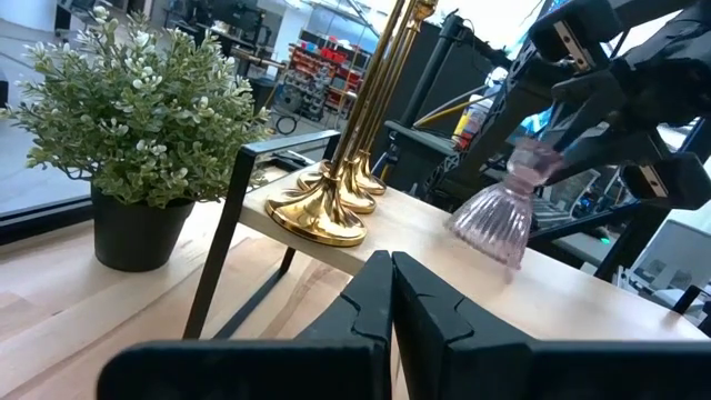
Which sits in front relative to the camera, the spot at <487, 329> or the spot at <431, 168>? The spot at <487, 329>.
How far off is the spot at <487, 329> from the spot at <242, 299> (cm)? 33.6 centimetres.
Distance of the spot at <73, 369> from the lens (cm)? 23.4 centimetres.
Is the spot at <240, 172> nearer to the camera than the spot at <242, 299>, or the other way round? The spot at <240, 172>.
